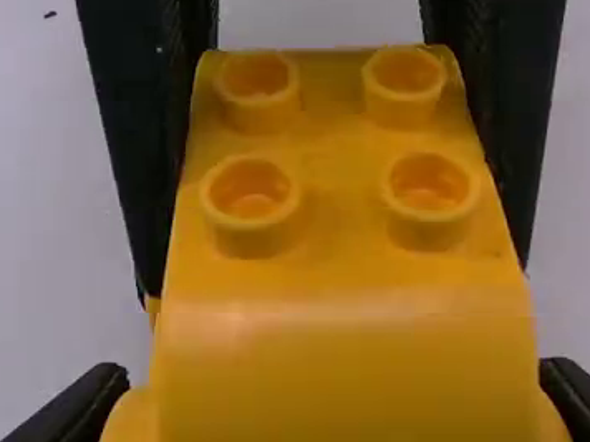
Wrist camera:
Between the spot at (504, 312) and the spot at (560, 297), which is at greater depth?
=> the spot at (560, 297)
The spot at (551, 335) is how far from the camera?
=> 0.121 meters
Along the viewing direction, how far away is the spot at (486, 328)?
=> 0.062 meters
From where this photo was taken, how far away is the spot at (196, 302)?
=> 0.064 meters
